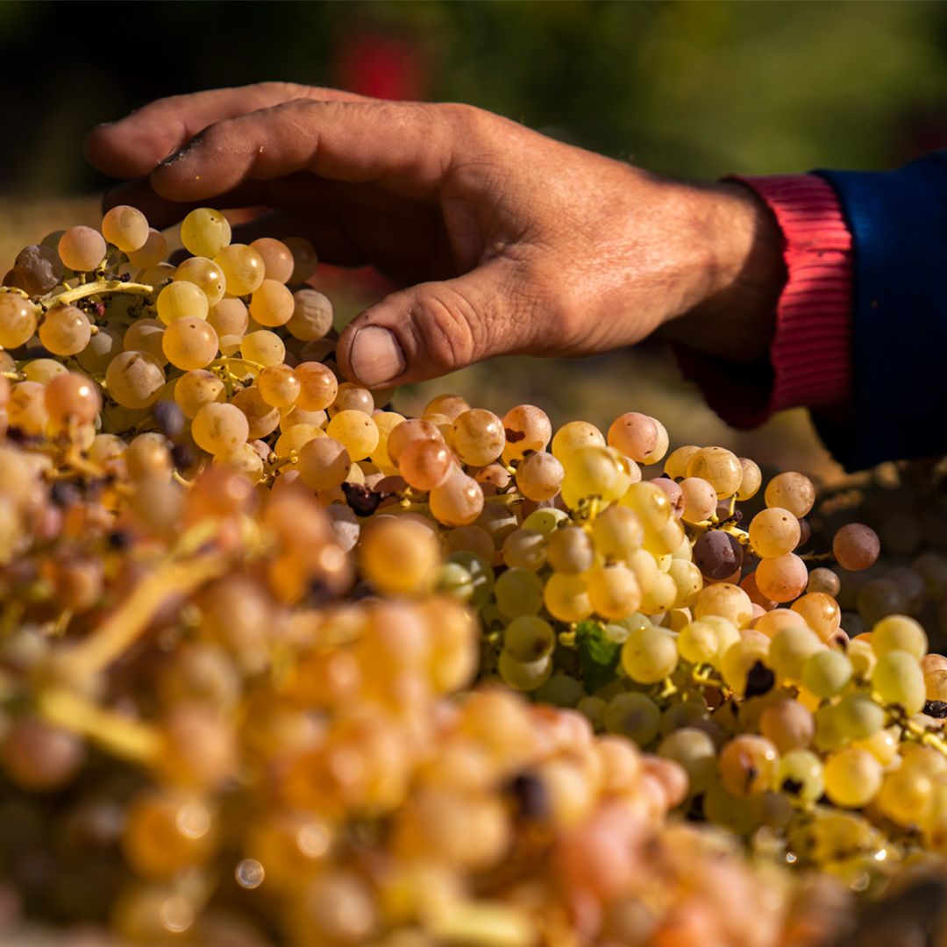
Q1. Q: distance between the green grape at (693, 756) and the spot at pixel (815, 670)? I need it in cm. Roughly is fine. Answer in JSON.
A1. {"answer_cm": 3}

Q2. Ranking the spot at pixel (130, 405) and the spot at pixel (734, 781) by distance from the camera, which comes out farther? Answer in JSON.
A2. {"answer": "spot at pixel (130, 405)"}

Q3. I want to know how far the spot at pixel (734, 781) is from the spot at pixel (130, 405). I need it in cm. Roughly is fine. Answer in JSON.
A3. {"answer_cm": 19}

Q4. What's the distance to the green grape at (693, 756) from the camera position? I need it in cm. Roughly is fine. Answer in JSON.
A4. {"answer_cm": 38}

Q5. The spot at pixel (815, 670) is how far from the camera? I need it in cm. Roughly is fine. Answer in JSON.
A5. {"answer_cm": 38}

